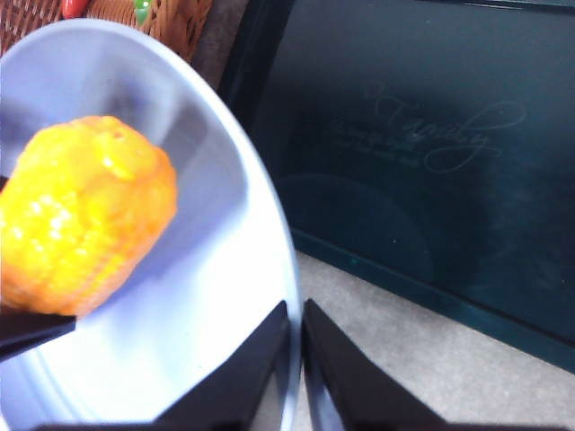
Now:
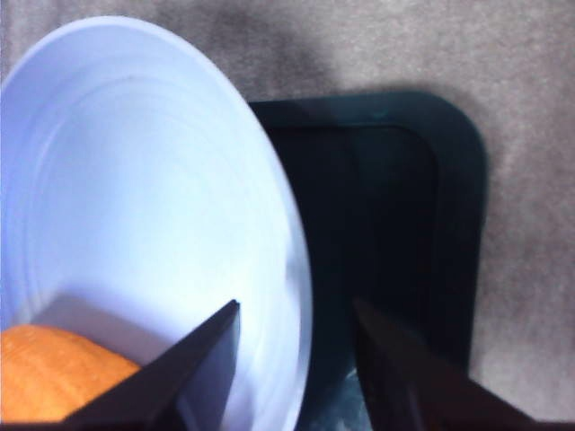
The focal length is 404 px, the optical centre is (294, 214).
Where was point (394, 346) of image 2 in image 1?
on the gripper
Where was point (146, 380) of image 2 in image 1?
on the gripper
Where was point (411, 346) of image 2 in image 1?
on the gripper
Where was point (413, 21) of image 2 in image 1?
out of view
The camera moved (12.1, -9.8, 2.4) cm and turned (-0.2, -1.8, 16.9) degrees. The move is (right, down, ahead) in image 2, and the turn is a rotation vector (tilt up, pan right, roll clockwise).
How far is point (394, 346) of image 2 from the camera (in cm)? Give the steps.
In image 1: it moves with the camera, so can't triangulate
Depth ≈ 9.0 cm
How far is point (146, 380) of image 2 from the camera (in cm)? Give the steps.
In image 1: it moves with the camera, so can't triangulate
Depth ≈ 7.7 cm
